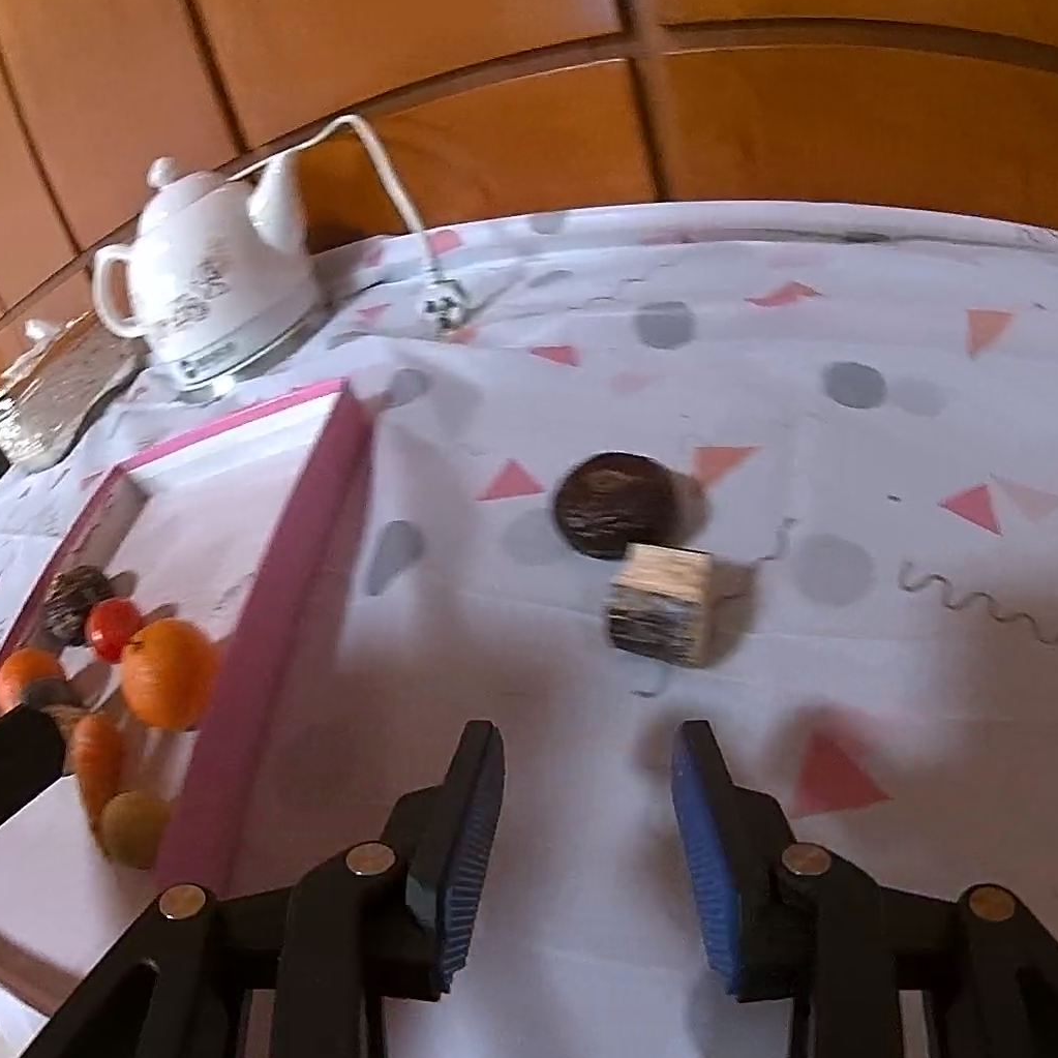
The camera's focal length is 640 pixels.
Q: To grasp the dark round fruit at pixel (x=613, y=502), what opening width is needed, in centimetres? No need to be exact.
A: ~4 cm
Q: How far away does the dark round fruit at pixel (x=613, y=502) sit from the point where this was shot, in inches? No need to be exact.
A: ~8 in
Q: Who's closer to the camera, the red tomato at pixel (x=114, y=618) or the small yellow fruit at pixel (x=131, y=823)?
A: the small yellow fruit
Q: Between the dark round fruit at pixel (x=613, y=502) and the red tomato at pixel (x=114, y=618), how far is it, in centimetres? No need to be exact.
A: ~22 cm
